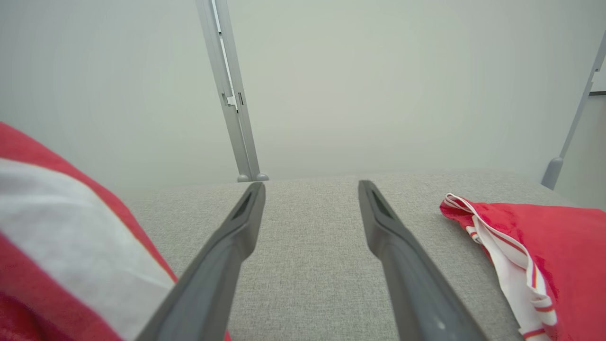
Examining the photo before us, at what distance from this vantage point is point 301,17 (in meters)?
0.587

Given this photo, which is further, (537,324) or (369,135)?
(369,135)

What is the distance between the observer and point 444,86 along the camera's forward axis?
2.074ft

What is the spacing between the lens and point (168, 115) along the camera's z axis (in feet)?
2.362

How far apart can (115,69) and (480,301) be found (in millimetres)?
944

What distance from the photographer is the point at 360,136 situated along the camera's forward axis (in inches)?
27.95

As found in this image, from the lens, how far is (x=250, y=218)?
8.8 centimetres

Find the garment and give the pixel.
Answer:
(57, 246)

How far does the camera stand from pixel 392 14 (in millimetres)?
569

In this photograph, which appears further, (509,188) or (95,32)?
(95,32)

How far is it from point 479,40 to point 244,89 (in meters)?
0.637

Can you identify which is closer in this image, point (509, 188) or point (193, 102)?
point (509, 188)

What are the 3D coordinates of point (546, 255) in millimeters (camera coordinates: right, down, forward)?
(227, 79, 206)

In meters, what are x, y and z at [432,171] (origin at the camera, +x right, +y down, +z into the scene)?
(0.249, 0.002, 0.443)

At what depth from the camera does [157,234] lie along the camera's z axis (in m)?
0.329

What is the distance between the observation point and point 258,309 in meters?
0.216

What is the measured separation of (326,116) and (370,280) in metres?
0.531

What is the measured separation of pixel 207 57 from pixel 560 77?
3.200 feet
